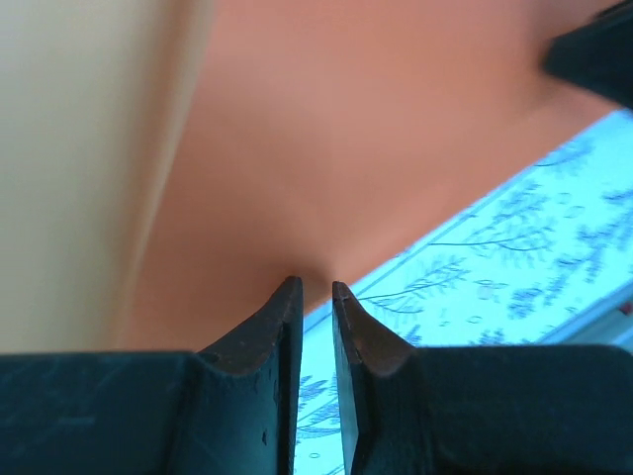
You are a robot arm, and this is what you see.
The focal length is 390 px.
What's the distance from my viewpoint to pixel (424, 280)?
~6.9 inches
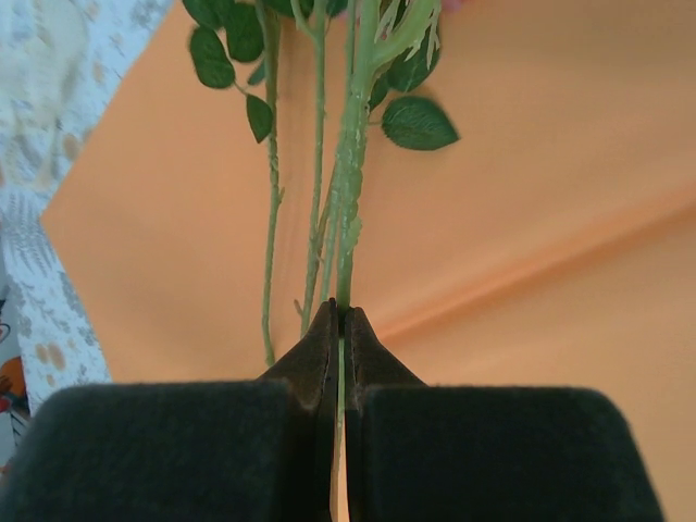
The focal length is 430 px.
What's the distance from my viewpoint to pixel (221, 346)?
~14.5 inches
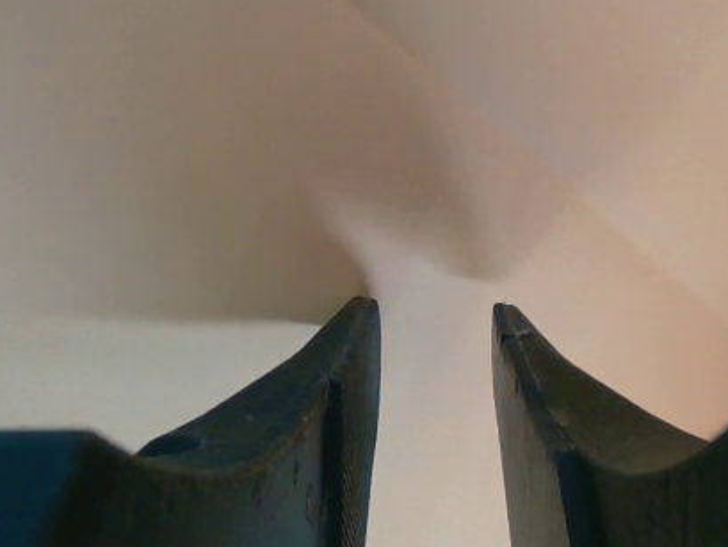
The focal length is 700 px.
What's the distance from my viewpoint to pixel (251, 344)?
~5.8 inches
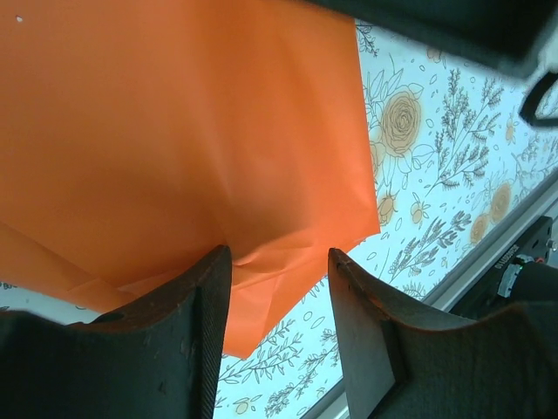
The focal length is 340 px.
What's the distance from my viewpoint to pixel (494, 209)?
~12.5 inches
